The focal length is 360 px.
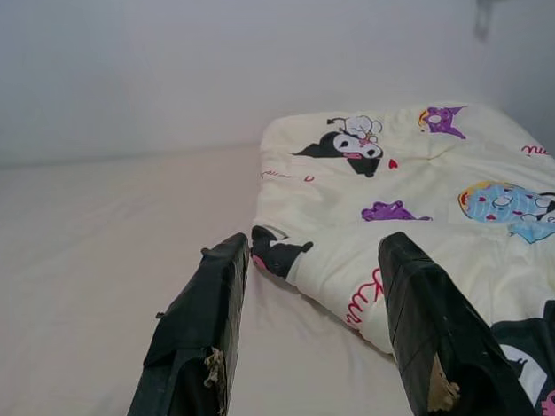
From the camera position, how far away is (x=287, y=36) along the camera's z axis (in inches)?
34.57

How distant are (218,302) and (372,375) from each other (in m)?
0.443

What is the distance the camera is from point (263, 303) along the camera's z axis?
0.567 meters

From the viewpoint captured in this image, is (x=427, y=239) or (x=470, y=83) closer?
(x=427, y=239)

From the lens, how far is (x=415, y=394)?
77 mm

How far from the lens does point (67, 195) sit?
3.146 feet

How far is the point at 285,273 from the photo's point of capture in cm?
53.5

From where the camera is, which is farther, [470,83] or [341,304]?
[470,83]

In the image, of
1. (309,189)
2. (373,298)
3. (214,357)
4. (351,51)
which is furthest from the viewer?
(351,51)

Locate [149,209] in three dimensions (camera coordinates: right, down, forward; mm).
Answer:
(-300, 4, 842)

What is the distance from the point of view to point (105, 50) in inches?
36.66

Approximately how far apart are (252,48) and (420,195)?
1.816 ft

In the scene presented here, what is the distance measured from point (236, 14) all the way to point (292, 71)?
189mm

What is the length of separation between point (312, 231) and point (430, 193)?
0.801 ft

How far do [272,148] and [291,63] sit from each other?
0.230 metres

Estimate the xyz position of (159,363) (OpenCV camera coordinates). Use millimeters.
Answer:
(-20, 27, 62)

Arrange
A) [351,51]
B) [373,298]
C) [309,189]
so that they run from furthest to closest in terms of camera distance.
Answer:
[351,51]
[309,189]
[373,298]

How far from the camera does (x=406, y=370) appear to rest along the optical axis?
0.082 m

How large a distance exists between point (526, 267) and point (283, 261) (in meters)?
0.303

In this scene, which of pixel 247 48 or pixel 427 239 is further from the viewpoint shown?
pixel 247 48

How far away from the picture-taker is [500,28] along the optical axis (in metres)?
0.837

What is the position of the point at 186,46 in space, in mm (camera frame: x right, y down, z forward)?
(-231, -410, 910)

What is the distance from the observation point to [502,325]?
363mm
